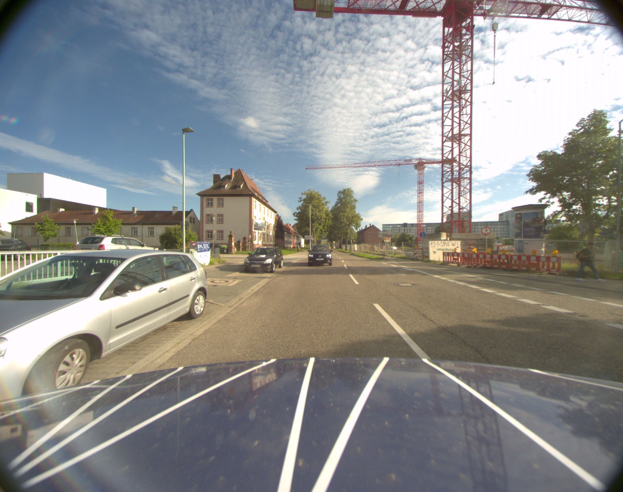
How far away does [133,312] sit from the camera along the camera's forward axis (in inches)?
117

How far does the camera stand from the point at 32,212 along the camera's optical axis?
2139 inches

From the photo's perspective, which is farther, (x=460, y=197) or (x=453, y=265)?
(x=460, y=197)

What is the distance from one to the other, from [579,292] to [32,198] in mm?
92609

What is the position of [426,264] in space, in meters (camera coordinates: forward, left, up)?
(17.54, -9.16, -1.31)

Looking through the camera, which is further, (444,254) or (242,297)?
(444,254)

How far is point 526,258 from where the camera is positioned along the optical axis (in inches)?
530

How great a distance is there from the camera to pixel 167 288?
3.72 metres

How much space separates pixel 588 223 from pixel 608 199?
6.16 ft

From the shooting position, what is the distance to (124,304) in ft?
8.72

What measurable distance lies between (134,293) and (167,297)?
47cm

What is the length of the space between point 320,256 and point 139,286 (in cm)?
1417

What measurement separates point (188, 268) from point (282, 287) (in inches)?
174

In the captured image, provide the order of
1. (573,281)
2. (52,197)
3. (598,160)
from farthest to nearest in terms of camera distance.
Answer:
(52,197) > (598,160) > (573,281)

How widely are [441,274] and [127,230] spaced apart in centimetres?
5694

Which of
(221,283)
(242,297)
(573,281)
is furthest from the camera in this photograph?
(573,281)

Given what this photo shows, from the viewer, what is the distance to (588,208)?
12.5m

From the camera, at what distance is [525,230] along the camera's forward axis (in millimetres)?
13939

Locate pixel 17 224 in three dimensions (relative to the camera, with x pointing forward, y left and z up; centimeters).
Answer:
(4697, 6335, 515)

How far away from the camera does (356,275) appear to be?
1116cm

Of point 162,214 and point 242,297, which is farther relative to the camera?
point 162,214

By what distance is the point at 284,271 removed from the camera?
45.7 feet

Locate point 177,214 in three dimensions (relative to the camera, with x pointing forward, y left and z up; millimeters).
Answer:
(47180, 29036, 7242)
